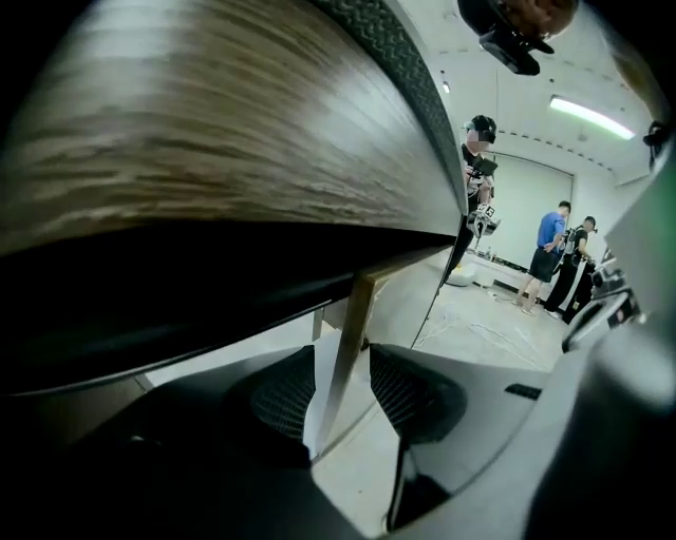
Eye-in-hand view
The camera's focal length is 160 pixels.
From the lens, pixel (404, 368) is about 6.5 centimeters away.
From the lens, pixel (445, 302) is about 146.3 centimeters away.
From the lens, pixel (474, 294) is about 174.4 centimeters away.
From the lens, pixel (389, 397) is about 7.2 centimeters away.
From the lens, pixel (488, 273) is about 204.1 centimeters away.
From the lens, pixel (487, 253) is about 234.9 centimeters away.
